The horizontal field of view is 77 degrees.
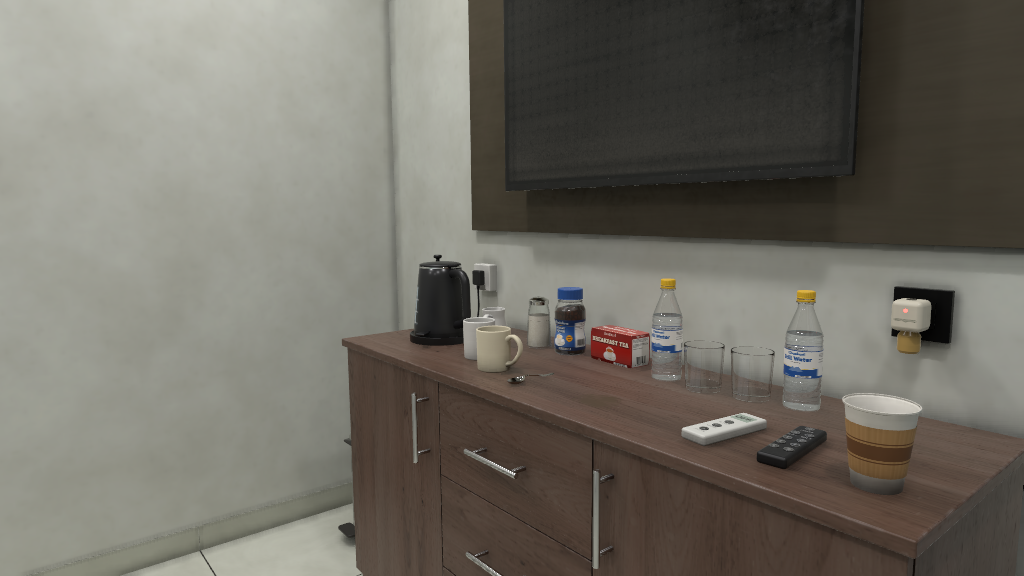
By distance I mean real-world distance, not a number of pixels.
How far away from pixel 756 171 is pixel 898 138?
0.239 metres

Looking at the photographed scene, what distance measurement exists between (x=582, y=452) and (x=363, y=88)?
179.6 cm

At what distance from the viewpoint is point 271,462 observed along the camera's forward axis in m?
2.330

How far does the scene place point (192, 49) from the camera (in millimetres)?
2051

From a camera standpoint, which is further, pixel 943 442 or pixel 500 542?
pixel 500 542

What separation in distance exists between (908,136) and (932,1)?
0.216m

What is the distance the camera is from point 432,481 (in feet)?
5.080

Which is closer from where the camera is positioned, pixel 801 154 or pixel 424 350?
pixel 801 154

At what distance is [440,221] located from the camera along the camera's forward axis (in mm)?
2301

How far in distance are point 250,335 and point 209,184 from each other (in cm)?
52.9

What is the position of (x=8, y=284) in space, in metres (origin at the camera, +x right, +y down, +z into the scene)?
(-1.419, -0.010, 1.812)

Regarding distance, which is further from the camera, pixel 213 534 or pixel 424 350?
pixel 213 534

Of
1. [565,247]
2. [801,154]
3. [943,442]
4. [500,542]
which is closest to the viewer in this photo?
[943,442]

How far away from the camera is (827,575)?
80.2 cm

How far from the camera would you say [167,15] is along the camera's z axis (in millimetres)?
1999

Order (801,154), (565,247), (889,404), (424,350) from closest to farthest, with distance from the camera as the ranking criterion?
(889,404) → (801,154) → (424,350) → (565,247)

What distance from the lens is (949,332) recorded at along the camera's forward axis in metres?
1.081

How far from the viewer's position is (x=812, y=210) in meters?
1.238

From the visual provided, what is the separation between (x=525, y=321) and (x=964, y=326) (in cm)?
114.9

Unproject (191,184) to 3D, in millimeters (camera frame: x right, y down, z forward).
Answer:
(-1038, -335, 2084)

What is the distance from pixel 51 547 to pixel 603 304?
5.901 feet

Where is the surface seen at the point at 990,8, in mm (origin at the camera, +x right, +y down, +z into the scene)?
(741, -433, 997)

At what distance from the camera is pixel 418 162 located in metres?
2.384
